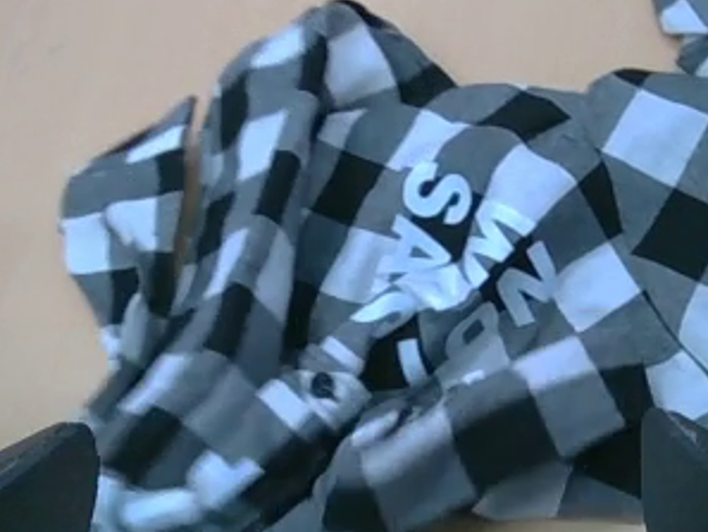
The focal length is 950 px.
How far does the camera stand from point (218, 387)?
0.441 metres

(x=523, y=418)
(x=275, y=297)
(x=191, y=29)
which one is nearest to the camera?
(x=523, y=418)

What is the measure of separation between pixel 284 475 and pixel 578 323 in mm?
160

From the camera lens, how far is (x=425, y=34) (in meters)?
0.604

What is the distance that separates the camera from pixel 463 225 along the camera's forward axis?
461mm

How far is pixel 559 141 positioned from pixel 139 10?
382 millimetres

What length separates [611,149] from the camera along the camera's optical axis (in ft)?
1.539

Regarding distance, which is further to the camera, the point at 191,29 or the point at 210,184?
the point at 191,29

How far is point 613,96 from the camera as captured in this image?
0.481 meters

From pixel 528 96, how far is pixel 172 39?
0.299 metres

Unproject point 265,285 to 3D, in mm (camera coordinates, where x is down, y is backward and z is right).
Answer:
(10, -484, -45)

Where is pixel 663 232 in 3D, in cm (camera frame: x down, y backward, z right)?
(-1.6, -45.6, 15.2)

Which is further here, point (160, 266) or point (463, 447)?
point (160, 266)

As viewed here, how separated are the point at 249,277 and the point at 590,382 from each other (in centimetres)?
17.7

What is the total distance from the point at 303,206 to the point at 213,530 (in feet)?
0.593

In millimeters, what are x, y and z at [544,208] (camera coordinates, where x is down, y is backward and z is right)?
(-27, -450, 91)

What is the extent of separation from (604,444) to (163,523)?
202mm

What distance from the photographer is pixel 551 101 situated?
49.8 centimetres

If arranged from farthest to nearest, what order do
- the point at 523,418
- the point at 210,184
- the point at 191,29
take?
1. the point at 191,29
2. the point at 210,184
3. the point at 523,418

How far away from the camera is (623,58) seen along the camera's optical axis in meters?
0.540

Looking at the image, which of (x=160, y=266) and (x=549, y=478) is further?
(x=160, y=266)

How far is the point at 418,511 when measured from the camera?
41.7cm

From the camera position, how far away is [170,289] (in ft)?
1.778
